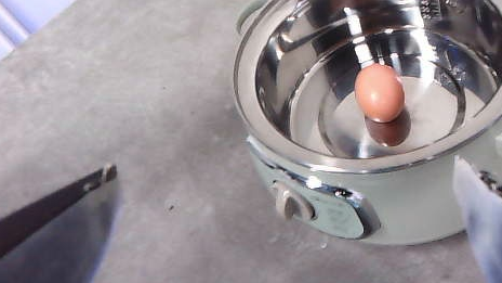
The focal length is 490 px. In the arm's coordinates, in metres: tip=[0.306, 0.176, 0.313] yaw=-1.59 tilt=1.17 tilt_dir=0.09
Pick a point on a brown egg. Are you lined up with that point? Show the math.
Brown egg: at (381, 91)
Spot straight below the gripper: below the picture
Offset right in the picture ≈ 0.028 m
Offset up in the picture ≈ 0.210 m
Picture right, in the arm's axes = (cos(yaw), sin(yaw)) = (cos(-1.59), sin(-1.59)) = (-0.019, -1.000)
Picture up, in the arm's axes = (-sin(yaw), cos(yaw)) = (1.000, -0.019)
Move = offset right × picture right + offset up × picture up = 0.028 × (-0.019, -1.000) + 0.210 × (1.000, -0.019) = (0.209, -0.032) m
Target = tip + move = (0.306, 0.176) + (0.209, -0.032) = (0.515, 0.144) m
Length of the move = √(0.209² + (-0.032)²) = 0.211 m
Lined up (within 0.02 m)? 0.211 ≥ 0.02, so no
